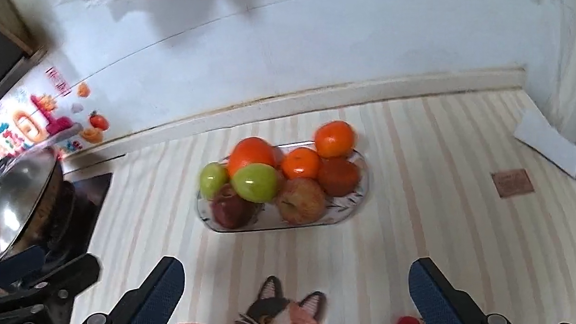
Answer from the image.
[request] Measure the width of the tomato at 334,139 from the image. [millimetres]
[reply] 61
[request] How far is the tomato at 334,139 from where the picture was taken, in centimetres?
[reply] 40.6
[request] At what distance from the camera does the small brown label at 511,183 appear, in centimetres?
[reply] 36.7
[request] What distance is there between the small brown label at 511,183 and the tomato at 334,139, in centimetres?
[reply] 30.0
